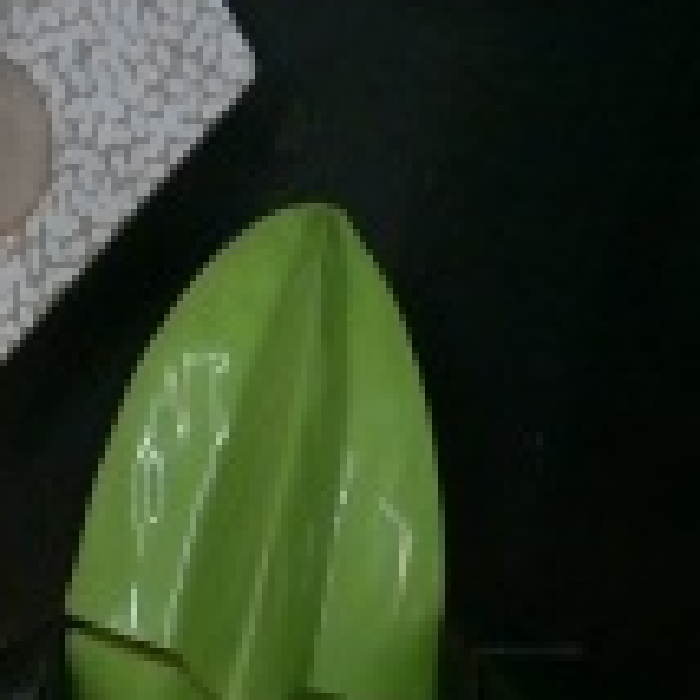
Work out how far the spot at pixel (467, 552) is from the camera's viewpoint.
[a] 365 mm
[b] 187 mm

b

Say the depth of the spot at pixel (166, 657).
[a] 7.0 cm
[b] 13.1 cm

b

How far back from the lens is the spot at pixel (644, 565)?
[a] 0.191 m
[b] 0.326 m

a

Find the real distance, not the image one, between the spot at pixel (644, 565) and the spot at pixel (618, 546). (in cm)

0.6 cm

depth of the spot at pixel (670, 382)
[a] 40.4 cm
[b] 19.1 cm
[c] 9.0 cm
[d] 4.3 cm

b

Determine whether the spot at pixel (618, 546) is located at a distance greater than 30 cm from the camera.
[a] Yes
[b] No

b

